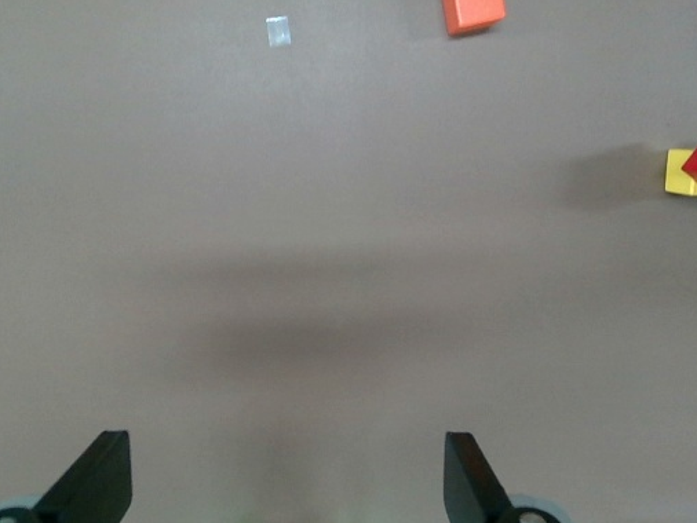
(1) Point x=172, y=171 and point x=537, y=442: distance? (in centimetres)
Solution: 58.4
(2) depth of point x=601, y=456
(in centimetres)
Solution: 73.7
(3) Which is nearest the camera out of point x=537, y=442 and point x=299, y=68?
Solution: point x=299, y=68
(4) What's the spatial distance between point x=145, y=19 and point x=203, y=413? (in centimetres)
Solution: 48.2
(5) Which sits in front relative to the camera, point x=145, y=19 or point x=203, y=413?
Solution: point x=145, y=19
